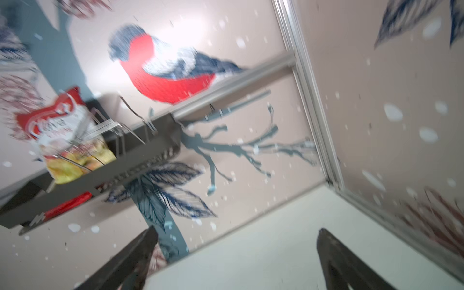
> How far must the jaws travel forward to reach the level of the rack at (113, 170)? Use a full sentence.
The forward offset of the rack at (113, 170) from the gripper's fingertips along the approach axis is 19.7 cm.
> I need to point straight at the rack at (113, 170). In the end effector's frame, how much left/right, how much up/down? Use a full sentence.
The alignment correction needed for the rack at (113, 170) in the end effector's frame is 23.1 cm to the left and 9.7 cm down.
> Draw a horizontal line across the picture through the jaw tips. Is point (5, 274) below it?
Yes.
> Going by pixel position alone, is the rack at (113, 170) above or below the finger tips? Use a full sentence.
The rack at (113, 170) appears above the finger tips in the picture.
